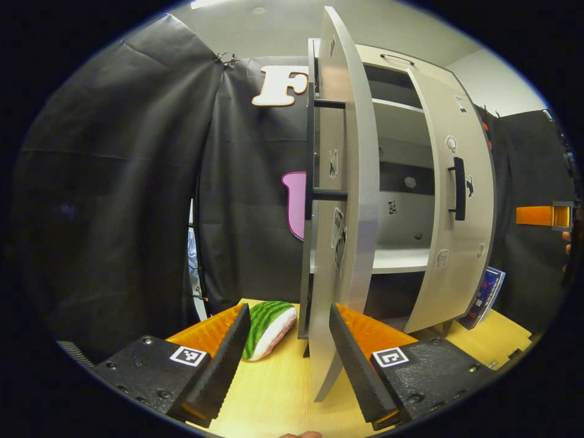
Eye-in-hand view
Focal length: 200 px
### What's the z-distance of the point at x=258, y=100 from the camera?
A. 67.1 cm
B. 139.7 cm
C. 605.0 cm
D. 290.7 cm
A.

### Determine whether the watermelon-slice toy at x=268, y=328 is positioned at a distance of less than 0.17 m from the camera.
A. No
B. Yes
A.

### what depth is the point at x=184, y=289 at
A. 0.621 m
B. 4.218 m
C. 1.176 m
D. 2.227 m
A.

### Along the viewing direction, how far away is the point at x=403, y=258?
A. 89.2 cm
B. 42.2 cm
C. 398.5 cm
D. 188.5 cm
B.

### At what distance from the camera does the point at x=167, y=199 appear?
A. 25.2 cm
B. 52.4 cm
B.

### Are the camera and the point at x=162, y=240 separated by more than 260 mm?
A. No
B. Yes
B.

